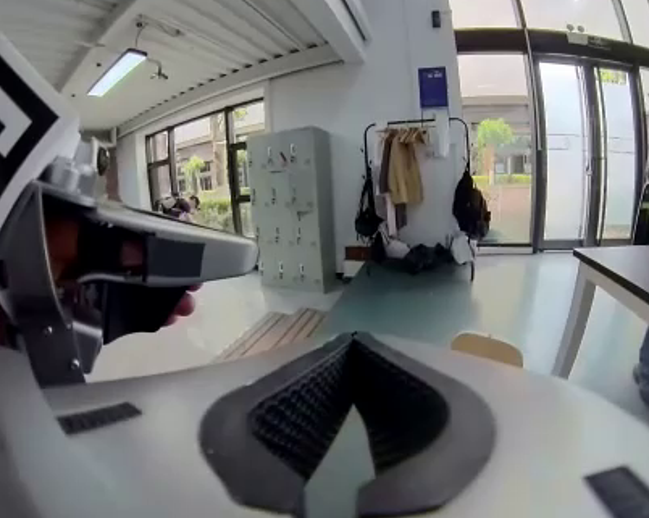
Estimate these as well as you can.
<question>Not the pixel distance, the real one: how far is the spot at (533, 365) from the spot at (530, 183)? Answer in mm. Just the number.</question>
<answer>2294</answer>
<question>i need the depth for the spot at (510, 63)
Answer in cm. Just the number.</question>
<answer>177.8</answer>
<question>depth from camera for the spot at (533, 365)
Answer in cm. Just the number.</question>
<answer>103.8</answer>
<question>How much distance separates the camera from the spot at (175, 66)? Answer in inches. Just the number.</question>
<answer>91.6</answer>
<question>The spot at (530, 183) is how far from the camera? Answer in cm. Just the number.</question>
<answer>220.3</answer>
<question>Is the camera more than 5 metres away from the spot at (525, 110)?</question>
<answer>No</answer>
